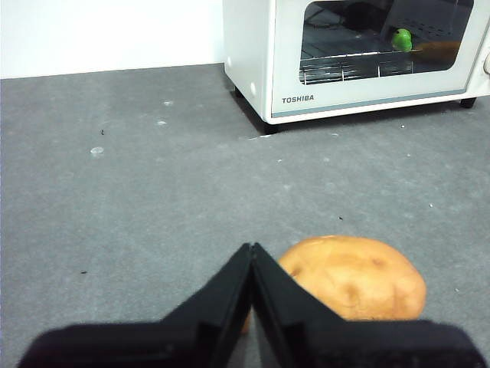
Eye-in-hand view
1. In the hand cam, gripper up or down to aim squarely at the round orange-brown potato at pixel (364, 280)? Use a full sentence.
Seen from the hand camera, aiming at the round orange-brown potato at pixel (364, 280) calls for a shift down.
2. How far forward is the round orange-brown potato at pixel (364, 280), measured from the fingertips along where the gripper points? Give it in meters. Use a full sentence.
In the gripper's forward direction, the gap from the tips to the round orange-brown potato at pixel (364, 280) measures 0.05m.
3. Can you confirm the round orange-brown potato at pixel (364, 280) lies to the right of the end effector? Yes or no?
Yes
